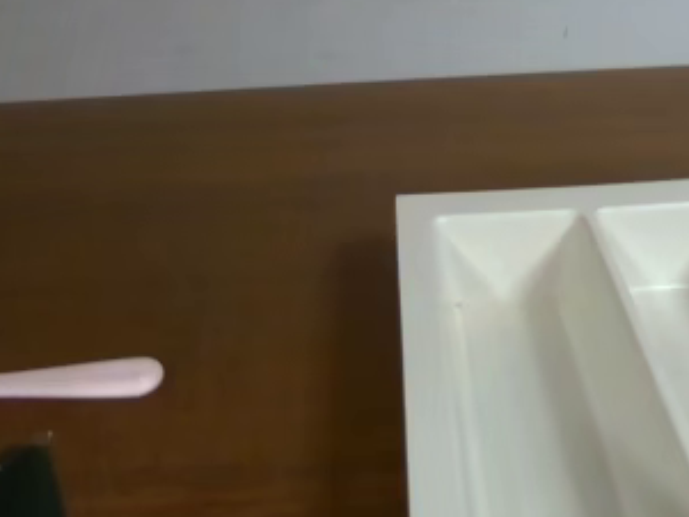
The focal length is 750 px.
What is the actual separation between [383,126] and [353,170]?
0.063 meters

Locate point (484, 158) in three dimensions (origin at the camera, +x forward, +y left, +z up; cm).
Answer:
(49.1, -9.5, 6.7)

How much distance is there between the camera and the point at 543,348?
1.167 feet

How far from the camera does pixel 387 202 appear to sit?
0.461 meters

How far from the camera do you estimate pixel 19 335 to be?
0.395 metres

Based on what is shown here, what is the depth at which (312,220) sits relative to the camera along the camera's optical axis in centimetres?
45.2

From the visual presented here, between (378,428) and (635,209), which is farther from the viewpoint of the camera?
(635,209)

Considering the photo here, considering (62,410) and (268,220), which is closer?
(62,410)

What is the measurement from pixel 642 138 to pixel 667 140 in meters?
0.017

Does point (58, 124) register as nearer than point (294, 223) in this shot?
No

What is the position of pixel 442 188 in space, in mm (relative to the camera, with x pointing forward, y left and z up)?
(467, -63, 44)

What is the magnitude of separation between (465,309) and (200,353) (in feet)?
0.433

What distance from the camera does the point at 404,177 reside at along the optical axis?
48.2 cm

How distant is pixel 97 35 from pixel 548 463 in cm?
48.5

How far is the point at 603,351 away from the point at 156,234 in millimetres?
266

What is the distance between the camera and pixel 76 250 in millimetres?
452

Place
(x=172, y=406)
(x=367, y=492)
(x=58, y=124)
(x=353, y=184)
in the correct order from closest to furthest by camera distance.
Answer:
(x=367, y=492) → (x=172, y=406) → (x=353, y=184) → (x=58, y=124)

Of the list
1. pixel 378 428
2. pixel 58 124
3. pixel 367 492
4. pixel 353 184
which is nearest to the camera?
pixel 367 492

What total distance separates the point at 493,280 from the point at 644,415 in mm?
105

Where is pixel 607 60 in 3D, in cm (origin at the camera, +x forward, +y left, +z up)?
(59.0, -21.9, 16.4)

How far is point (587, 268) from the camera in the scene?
353 mm

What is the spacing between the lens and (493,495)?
296 mm

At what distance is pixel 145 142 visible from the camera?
1.830 feet
